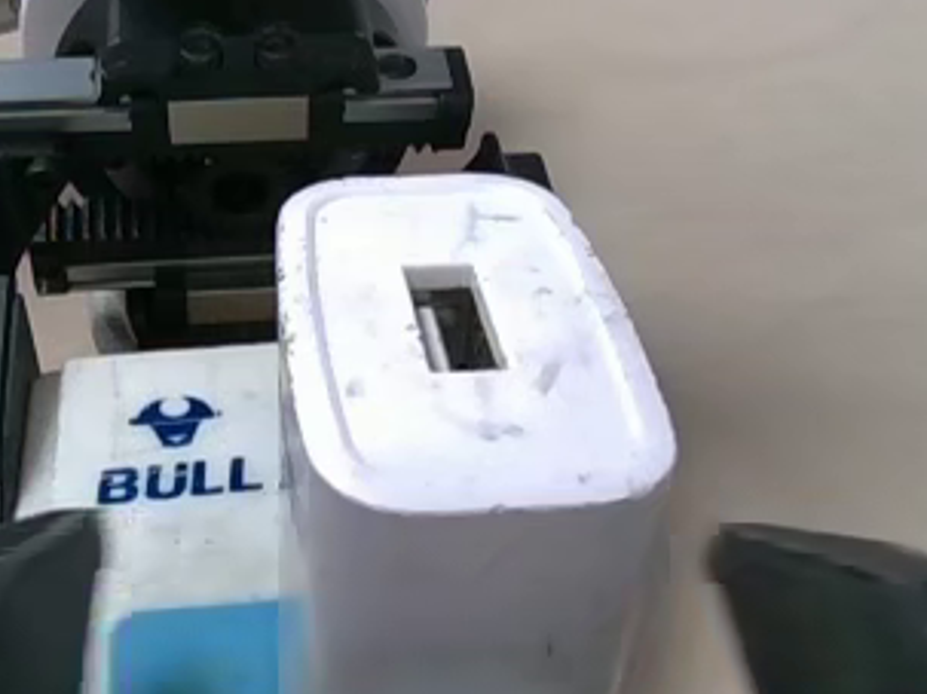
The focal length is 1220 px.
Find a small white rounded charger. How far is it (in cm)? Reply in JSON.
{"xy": [466, 533], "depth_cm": 8.9}
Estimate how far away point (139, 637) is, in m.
0.133
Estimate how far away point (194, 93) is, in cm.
16.3
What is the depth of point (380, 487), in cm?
8.9
